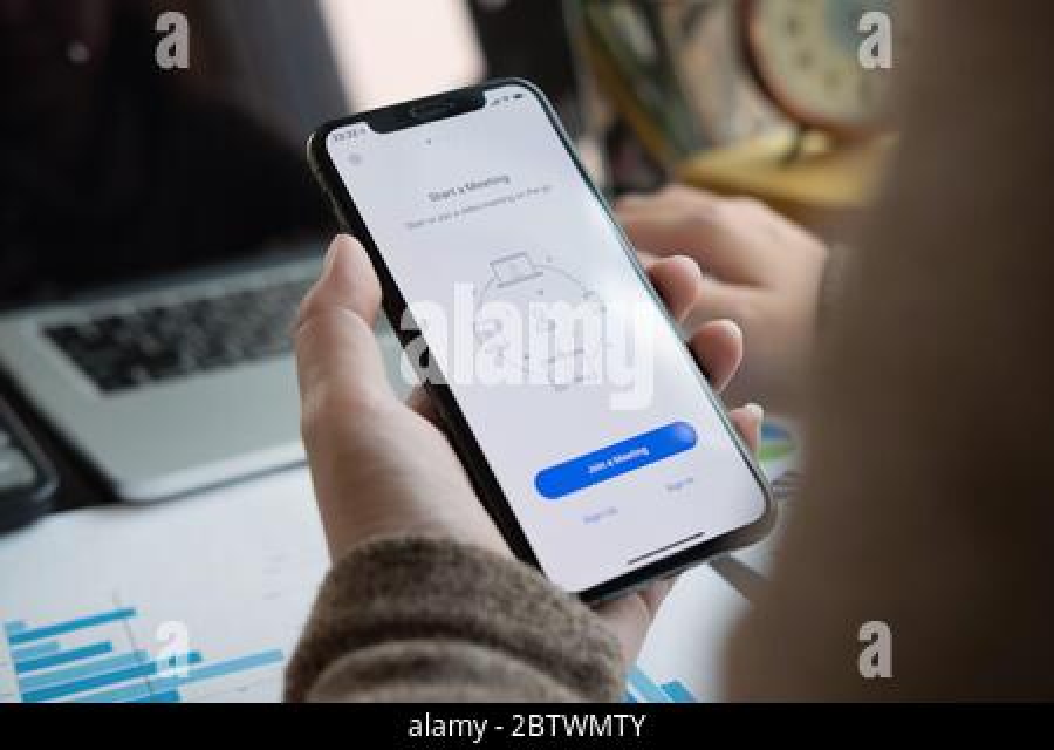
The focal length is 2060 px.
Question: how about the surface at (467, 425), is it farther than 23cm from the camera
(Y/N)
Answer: Y

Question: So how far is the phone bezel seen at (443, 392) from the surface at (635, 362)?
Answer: 5.3cm

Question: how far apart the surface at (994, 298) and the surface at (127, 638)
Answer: 26.5cm

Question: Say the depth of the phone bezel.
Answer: 50.5cm

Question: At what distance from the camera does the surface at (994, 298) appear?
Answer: 33.3cm

